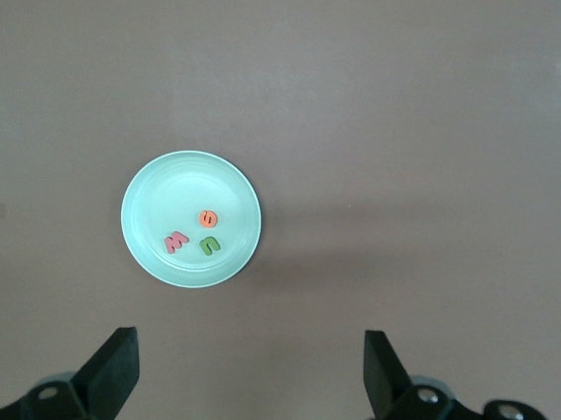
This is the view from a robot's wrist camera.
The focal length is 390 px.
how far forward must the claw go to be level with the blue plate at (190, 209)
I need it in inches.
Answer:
15.8 in.
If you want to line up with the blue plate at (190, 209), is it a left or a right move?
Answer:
Left.
